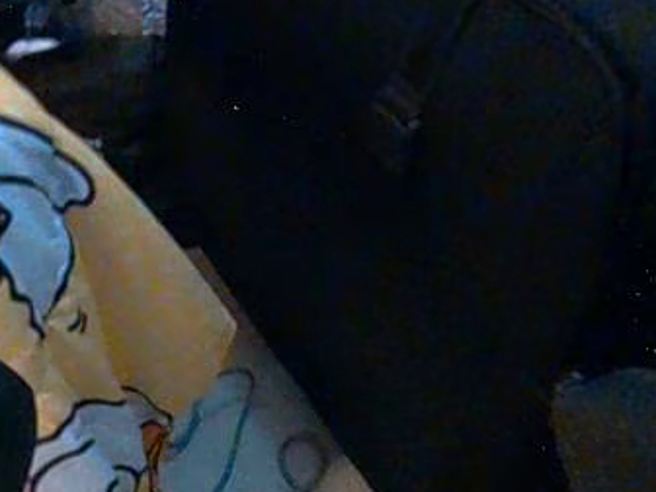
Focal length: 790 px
* **foreground pick, point column 186, row 63 vs point column 418, row 47:** Point column 418, row 47.
* **distance camera to point column 399, row 118:** 67.4 cm.
* **distance from camera to point column 342, row 450:** 96.5 cm.
* **sensor-to-point column 90, row 264 distance:** 55.2 cm.
* **estimated 3D distance, point column 471, row 36 to point column 399, row 118:** 9.5 cm.
* **camera depth of point column 471, row 36:** 60.4 cm.
* **point column 45, row 354 distance from point column 342, row 450:** 52.4 cm.
